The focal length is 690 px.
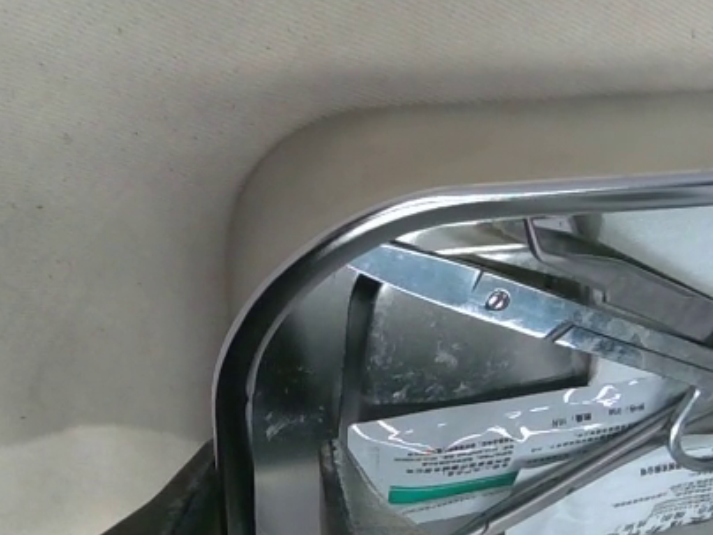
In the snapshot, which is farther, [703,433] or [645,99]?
[703,433]

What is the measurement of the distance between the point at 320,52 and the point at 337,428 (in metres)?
0.075

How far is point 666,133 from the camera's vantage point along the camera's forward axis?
0.120m

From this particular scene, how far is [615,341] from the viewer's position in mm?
148

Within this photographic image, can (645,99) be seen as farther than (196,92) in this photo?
Yes

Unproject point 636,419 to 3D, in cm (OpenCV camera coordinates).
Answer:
(6.7, 3.6, 16.5)

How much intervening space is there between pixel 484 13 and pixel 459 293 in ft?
0.158

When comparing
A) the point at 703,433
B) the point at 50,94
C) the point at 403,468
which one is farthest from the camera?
the point at 703,433

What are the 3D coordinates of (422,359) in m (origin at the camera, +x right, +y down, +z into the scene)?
(0.013, 0.019, 0.140)

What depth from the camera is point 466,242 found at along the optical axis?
0.126 m

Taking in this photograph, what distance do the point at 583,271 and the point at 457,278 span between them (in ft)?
0.085

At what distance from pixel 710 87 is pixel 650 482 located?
0.339 feet

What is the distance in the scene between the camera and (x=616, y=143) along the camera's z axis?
116 millimetres

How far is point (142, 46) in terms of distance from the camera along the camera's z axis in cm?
10.4

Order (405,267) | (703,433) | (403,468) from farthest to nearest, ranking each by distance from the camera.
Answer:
(703,433) > (403,468) > (405,267)

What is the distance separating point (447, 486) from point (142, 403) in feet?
0.241

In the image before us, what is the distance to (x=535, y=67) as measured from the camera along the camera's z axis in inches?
4.87

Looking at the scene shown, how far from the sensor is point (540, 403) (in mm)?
154

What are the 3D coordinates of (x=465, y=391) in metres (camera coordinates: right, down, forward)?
(0.023, 0.027, 0.147)

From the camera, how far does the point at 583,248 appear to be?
133mm

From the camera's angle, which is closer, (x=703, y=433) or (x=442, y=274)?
(x=442, y=274)

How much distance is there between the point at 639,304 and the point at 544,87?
5.0 cm

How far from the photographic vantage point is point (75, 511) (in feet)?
0.504
